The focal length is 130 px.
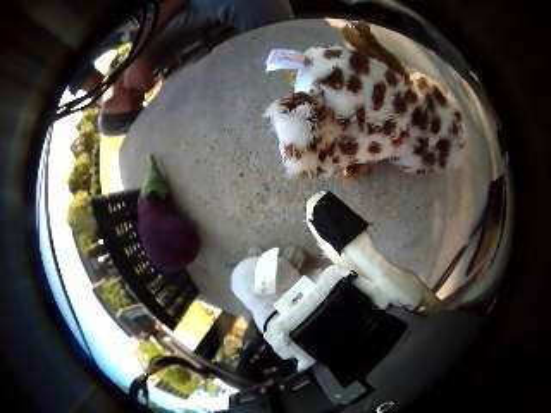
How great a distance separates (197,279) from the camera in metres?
0.26

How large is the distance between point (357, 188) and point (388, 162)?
45 millimetres

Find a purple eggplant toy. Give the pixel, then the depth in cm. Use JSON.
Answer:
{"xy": [164, 233], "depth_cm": 14.0}

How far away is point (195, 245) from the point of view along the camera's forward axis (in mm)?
171

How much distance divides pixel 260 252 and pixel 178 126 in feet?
0.79

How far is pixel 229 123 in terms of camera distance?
0.460 feet

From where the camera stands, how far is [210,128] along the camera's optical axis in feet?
0.49

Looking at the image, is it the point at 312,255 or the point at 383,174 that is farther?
the point at 312,255

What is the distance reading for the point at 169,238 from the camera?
143 mm

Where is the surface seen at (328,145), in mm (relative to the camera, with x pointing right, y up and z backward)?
(30, 32, -66)

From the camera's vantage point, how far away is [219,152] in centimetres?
15.3

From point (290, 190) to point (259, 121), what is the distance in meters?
0.09

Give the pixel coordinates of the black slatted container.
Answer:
(121, 250)

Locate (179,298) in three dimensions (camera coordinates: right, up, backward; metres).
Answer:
(-0.224, -0.227, -0.218)

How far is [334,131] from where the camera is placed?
6.1 cm

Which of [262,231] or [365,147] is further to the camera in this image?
[262,231]

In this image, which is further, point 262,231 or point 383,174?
point 262,231

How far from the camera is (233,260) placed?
0.641 ft

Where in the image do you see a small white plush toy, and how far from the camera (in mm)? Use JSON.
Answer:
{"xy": [257, 283], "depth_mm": 111}

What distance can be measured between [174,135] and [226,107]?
0.11m
